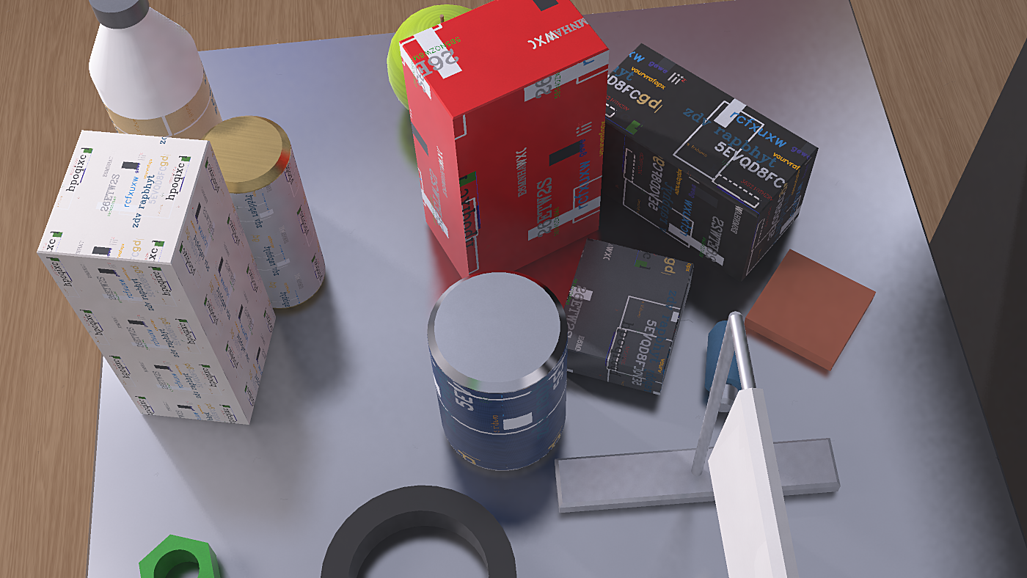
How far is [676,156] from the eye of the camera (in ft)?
2.49

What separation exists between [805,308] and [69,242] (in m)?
0.43

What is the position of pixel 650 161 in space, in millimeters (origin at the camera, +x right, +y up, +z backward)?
(83, 78, -772)

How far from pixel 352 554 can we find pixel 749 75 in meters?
0.43

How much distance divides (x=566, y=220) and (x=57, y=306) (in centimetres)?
109.8

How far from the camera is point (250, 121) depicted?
0.71m

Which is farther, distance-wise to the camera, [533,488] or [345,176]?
[345,176]

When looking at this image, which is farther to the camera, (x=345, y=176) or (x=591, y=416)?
(x=345, y=176)

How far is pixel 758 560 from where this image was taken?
529 millimetres

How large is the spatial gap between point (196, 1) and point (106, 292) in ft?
4.68

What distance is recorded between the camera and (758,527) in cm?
52.8

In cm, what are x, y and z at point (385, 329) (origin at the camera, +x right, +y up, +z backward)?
(-8.0, -2.5, -78.9)

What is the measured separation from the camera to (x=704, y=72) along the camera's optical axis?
88.9 centimetres

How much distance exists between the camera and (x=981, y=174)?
1129 mm

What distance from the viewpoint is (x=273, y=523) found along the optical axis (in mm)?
726

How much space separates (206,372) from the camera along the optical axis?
2.302 ft

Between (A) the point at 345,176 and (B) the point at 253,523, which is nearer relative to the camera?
(B) the point at 253,523
